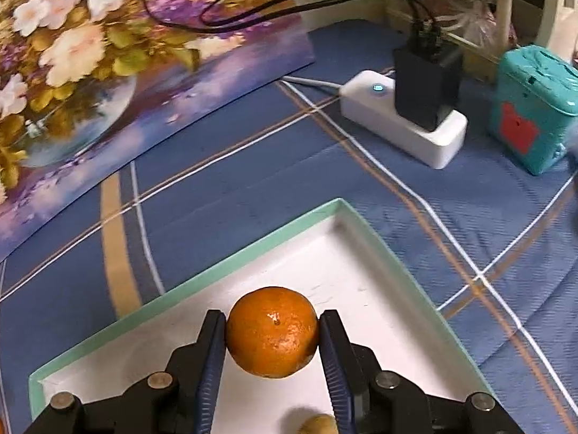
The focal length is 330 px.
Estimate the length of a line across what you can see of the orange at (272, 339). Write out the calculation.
Real size ≈ 3.5 cm
Edges: (270, 379), (275, 286)
Apparent size = √((275 − 270)² + (379 − 286)²) = 93 px
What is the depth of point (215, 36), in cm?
30.3
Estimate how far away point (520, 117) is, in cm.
19.4
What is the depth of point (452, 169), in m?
0.238
